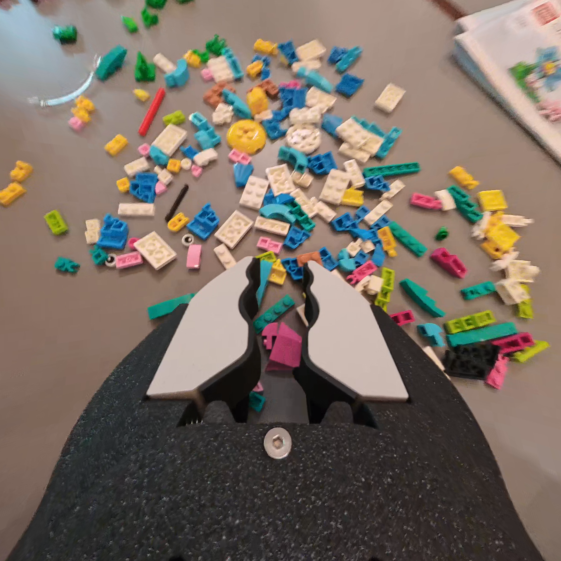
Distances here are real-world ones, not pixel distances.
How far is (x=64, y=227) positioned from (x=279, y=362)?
172mm

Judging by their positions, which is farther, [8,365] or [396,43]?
[396,43]

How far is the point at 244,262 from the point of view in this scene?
0.120 meters

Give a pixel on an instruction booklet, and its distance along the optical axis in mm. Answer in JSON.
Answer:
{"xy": [516, 76], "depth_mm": 214}

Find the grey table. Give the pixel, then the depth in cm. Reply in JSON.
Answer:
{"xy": [45, 334], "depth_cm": 14.8}

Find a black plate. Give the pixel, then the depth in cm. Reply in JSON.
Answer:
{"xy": [469, 361], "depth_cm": 14.8}

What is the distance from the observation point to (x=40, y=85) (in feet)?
0.644

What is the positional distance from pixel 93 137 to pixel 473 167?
0.308 m

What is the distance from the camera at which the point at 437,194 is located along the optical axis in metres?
0.181

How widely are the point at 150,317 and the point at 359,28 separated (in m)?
0.323

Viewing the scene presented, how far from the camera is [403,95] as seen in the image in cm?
21.1

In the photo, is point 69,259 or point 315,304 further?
point 69,259

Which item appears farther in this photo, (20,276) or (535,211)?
(535,211)

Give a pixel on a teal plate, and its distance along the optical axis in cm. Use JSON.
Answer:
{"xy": [273, 312], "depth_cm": 15.4}

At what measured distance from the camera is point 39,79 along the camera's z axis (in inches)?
7.78

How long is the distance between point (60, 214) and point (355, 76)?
0.882ft

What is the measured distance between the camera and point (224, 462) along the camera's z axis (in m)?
0.046

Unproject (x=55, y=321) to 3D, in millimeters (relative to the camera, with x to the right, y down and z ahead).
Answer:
(-143, 26, 150)

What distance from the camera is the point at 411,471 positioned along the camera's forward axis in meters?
0.045

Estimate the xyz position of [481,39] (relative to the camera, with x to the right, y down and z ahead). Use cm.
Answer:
(18.8, -22.5, 22.0)

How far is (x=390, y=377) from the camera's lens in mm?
67
